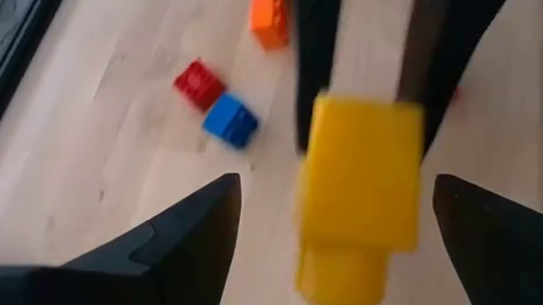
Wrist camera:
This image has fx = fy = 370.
Towing the red block near (197, 82) and the yellow block near (359, 190) away from the lens together, is the yellow block near (359, 190) the trailing one?
yes
Would moving the red block near (197, 82) a bit to the left, as the camera sees it, bring it sideways closer to the yellow block near (359, 190)?
no
If a crop box centered on the yellow block near (359, 190) were slid until it was centered on the red block near (197, 82), would it slide left or right?
left
